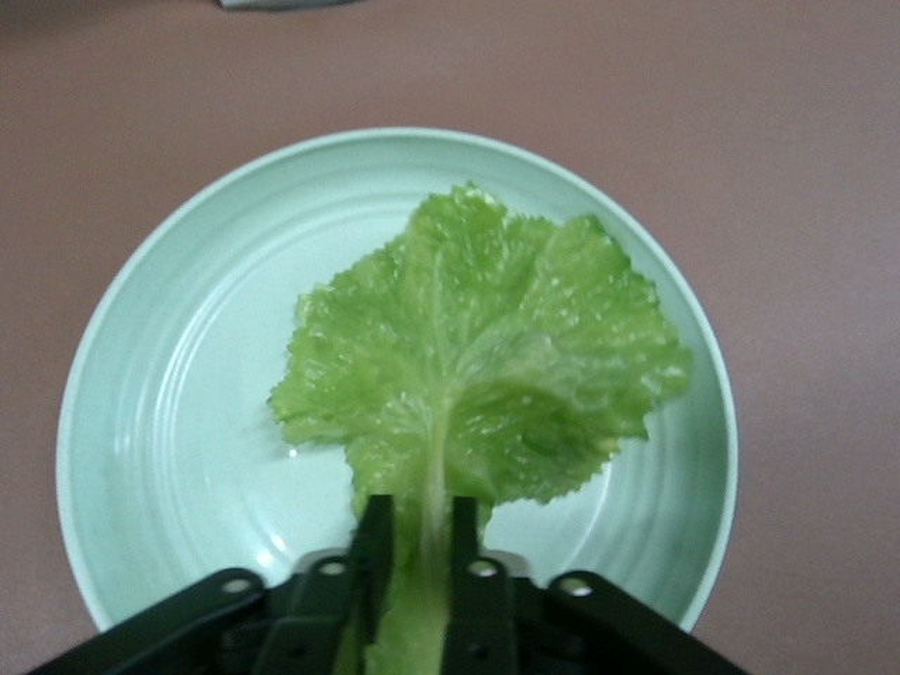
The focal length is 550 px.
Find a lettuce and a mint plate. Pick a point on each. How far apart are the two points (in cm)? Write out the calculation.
Lettuce: pixel (478, 353), depth ≈ 17.3 cm
Mint plate: pixel (169, 421), depth ≈ 16.6 cm
Offset across the image ≈ 9.7 cm
Depth offset = 17.3 − 16.6 = 0.7 cm
Straight-line distance = √(offset across the image² + depth offset²) = √(9.7² + 0.7²) = 9.7 cm
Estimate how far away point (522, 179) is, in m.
0.204
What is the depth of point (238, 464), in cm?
16.7
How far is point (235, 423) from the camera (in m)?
0.172
